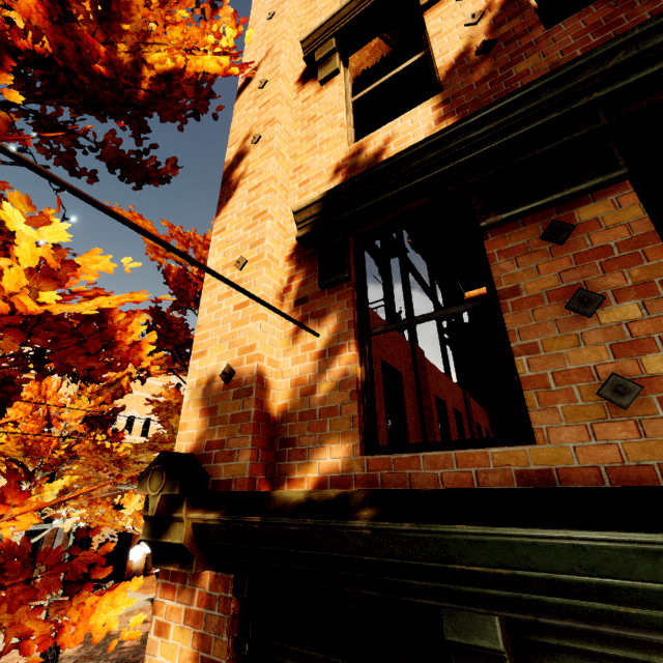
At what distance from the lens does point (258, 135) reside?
159 inches

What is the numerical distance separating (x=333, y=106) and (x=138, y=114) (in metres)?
2.10

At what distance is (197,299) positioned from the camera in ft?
26.2

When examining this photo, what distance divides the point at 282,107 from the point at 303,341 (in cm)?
319

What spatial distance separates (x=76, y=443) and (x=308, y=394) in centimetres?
1313

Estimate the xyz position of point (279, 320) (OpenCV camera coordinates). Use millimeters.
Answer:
(-479, -100, 3037)

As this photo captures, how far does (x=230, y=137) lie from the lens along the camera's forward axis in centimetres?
454

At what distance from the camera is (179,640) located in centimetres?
226

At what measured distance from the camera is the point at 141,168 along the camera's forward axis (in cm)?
390

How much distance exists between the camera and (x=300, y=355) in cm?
278

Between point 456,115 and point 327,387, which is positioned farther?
point 456,115

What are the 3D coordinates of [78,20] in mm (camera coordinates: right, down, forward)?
(-2040, -2507, 2670)

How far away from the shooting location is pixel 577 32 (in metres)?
2.41

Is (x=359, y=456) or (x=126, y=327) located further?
(x=126, y=327)

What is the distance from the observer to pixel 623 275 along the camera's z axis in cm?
174

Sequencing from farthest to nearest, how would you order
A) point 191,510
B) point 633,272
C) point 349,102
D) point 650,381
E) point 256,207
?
point 349,102, point 256,207, point 191,510, point 633,272, point 650,381

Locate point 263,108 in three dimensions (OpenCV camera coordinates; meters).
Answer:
(-0.88, -2.89, 4.29)

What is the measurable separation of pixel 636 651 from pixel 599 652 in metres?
0.12

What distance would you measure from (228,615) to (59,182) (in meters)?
2.54

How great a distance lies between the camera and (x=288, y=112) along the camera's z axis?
14.0 feet

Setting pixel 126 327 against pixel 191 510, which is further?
pixel 126 327

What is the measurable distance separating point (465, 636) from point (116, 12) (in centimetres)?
484

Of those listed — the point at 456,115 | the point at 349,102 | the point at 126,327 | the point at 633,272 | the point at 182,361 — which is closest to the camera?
the point at 633,272
